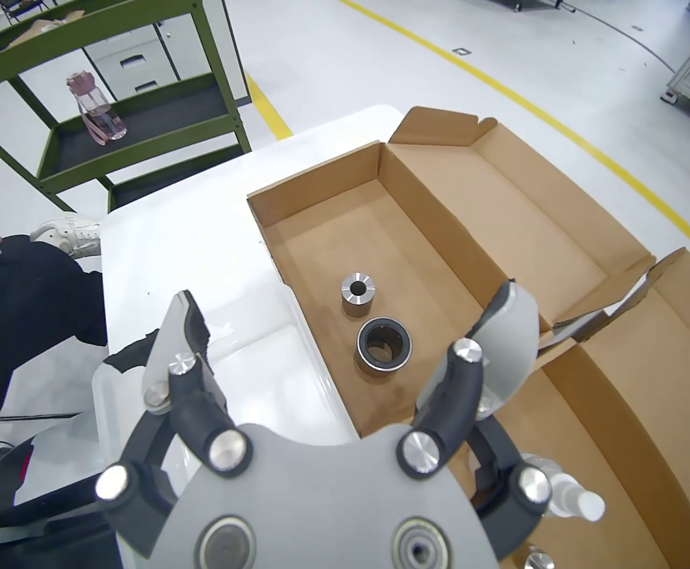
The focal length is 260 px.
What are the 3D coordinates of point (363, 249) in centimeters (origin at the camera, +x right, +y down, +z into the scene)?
(3.9, -3.0, 36.2)

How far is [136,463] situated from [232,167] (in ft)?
1.58

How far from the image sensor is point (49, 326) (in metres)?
0.40

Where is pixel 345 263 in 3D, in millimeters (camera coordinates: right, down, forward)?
(13, -11, 355)

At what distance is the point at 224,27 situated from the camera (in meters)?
1.28

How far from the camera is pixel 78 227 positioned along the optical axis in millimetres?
512

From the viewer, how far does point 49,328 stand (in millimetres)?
403

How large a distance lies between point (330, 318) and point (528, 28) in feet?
9.97

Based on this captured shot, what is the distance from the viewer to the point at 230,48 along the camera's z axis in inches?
53.76

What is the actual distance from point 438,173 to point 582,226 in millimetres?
228

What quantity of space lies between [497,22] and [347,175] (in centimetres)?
282.7

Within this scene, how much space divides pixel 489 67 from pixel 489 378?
7.598 feet

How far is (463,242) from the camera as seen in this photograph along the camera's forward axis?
0.982ft

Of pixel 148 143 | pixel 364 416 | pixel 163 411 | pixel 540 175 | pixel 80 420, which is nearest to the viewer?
pixel 163 411

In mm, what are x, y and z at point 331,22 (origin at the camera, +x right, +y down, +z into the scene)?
(-22, -2102, 2080)

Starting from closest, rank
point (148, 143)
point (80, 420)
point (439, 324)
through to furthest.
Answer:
point (439, 324) → point (80, 420) → point (148, 143)

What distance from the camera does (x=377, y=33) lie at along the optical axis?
1.94 metres

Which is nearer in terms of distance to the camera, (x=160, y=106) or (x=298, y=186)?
(x=298, y=186)

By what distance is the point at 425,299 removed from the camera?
32.1cm

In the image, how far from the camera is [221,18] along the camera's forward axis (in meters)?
1.24

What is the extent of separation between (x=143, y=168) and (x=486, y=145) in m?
1.57

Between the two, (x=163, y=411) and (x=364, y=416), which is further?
(x=364, y=416)

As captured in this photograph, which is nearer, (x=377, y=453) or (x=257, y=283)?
(x=377, y=453)
